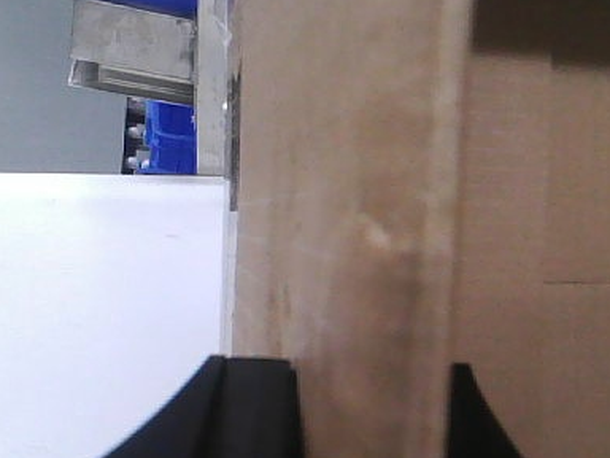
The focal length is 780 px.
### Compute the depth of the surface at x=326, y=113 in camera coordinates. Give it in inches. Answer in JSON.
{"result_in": 4.0}

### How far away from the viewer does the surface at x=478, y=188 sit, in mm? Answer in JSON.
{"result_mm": 356}

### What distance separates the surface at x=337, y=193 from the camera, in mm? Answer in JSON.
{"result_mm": 92}

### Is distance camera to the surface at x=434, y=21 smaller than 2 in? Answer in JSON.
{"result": false}

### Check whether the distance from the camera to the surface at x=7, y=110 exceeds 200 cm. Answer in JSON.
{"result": true}

